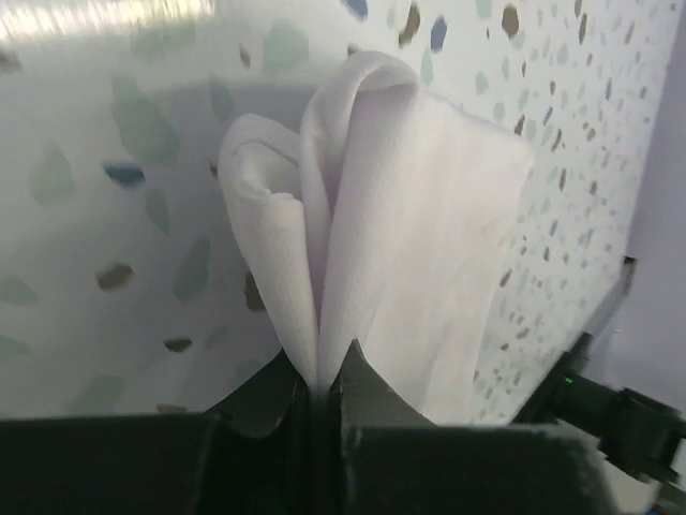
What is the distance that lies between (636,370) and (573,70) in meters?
0.683

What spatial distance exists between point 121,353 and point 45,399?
2.3cm

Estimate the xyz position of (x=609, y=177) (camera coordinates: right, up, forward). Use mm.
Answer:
(294, 94, 469)

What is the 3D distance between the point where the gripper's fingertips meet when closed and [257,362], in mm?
49

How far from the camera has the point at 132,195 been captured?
125 millimetres

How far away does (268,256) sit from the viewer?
0.094 m

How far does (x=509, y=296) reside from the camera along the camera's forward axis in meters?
0.360

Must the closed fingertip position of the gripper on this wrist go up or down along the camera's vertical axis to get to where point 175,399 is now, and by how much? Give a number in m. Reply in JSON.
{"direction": "down", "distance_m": 0.028}

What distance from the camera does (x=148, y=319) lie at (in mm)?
140

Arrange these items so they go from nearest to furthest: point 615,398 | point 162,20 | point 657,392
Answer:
point 162,20, point 615,398, point 657,392

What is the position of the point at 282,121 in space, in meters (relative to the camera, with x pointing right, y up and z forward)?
(-0.025, 0.051, 0.154)

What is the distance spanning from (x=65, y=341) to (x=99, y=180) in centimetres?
4.9

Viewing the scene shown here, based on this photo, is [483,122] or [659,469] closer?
[483,122]

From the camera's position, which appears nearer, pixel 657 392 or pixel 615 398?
pixel 615 398

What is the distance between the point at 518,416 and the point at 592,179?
0.276 m

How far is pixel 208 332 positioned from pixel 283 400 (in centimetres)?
8.7

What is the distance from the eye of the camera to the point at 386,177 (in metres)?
0.103

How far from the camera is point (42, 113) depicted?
10.4cm

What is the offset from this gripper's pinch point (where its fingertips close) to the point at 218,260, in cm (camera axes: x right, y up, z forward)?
(-4.0, 2.5, 0.4)

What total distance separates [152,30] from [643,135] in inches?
23.43

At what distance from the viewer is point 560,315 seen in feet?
1.608

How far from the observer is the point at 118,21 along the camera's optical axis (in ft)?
0.361

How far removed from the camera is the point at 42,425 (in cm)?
3.3

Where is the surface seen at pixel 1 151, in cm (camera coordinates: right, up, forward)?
(-8.5, 2.7, 10.1)

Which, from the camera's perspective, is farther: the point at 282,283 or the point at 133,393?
the point at 133,393

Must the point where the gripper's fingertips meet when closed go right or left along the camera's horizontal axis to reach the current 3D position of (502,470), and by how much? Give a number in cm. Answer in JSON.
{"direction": "right", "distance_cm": 2.0}

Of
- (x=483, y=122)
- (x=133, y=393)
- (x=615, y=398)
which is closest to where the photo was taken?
(x=133, y=393)
